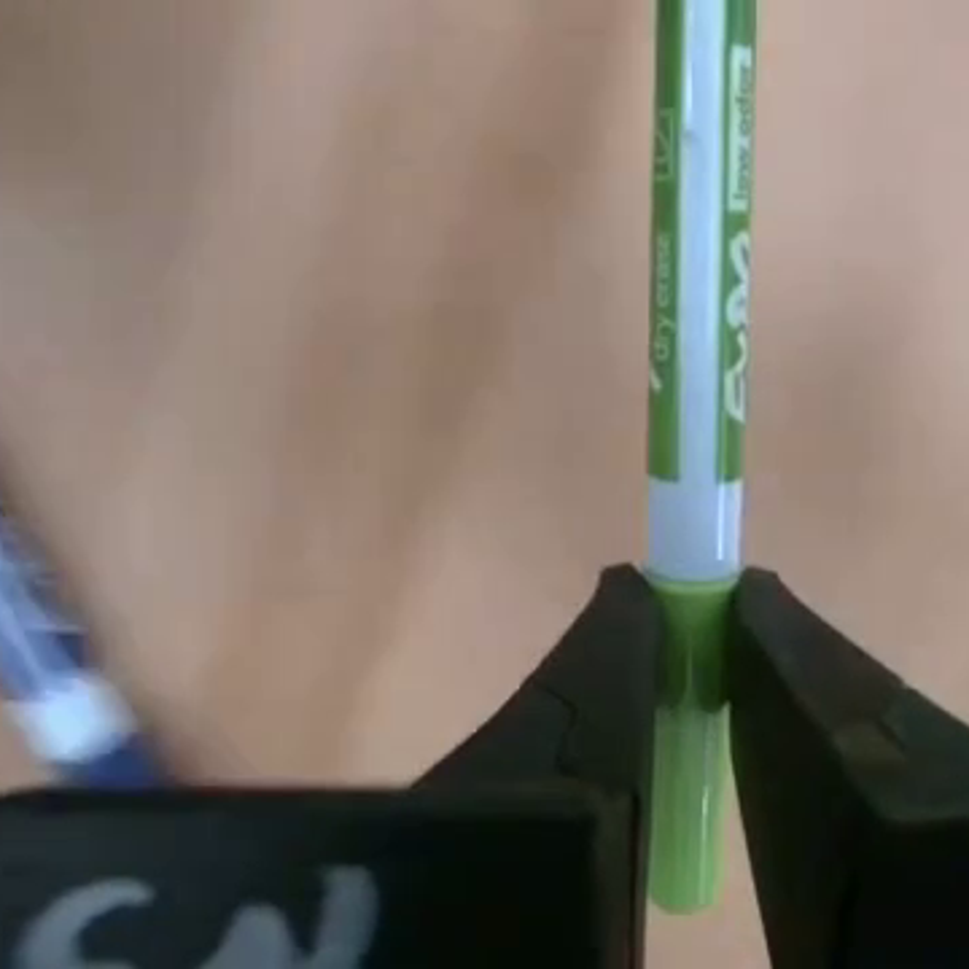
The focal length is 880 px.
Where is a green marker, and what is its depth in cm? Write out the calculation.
Location: (703, 84)
Edge pixels: (648, 454), (740, 456)
Apparent span = √((740 - 648)² + (456 - 454)²) = 92 px
Actual span ≈ 1.0 cm
Depth = focal length · actual span / apparent span = 880 · 1.0 / 92 = 9.6 cm
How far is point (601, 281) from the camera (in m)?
0.129
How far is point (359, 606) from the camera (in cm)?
14.0
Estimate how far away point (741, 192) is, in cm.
9.2
